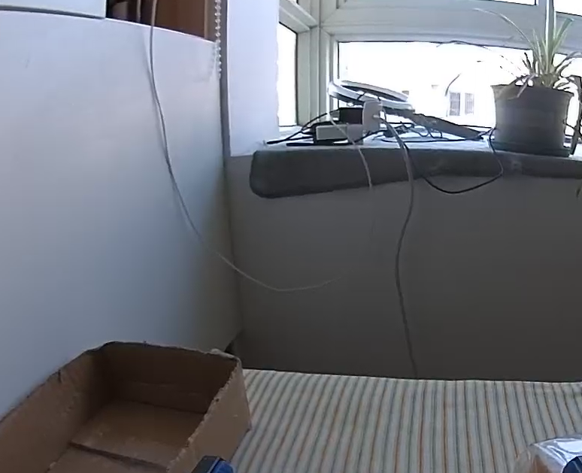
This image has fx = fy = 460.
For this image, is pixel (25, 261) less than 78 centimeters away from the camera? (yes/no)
yes
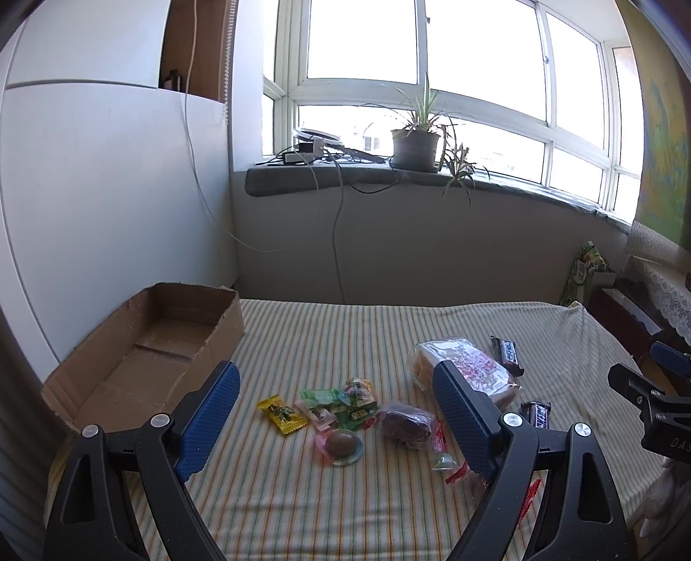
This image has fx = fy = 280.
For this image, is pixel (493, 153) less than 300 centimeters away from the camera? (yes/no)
yes
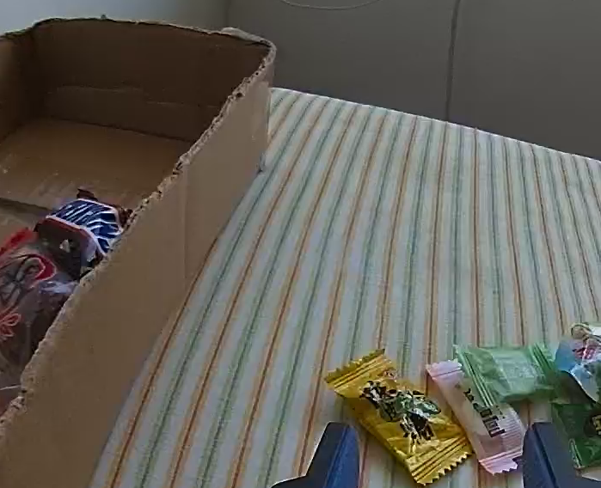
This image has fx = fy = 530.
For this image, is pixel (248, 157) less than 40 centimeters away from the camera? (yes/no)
yes
